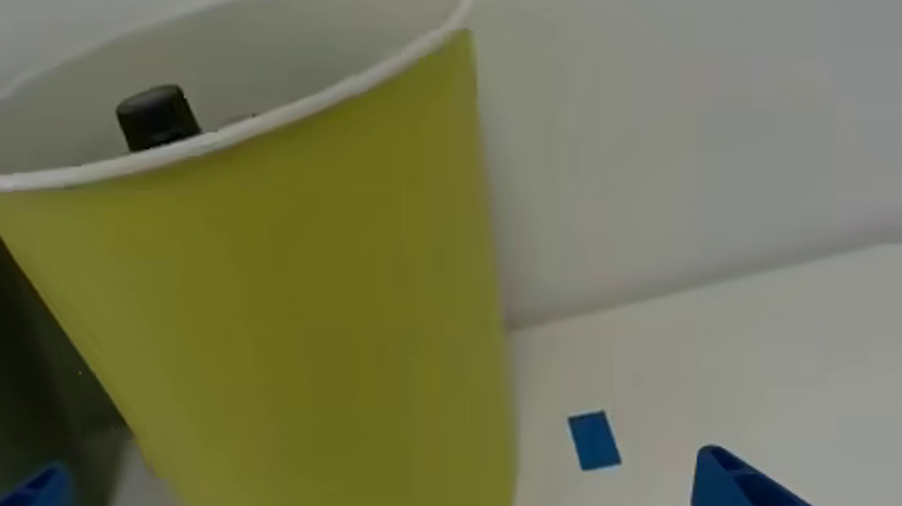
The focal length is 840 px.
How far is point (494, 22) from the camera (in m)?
0.409
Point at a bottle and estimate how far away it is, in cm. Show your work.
Position in the image: (165, 114)
Opposite edges: (122, 131), (190, 104)
Size in pixels = sqrt((190 - 122)**2 + (131 - 104)**2) = 73 px
True size ~ 3.0 cm
Depth = focal length * true size / size in pixels = 840 * 3.0 / 73 = 34.5 cm
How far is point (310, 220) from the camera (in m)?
0.253
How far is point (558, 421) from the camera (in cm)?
42.6
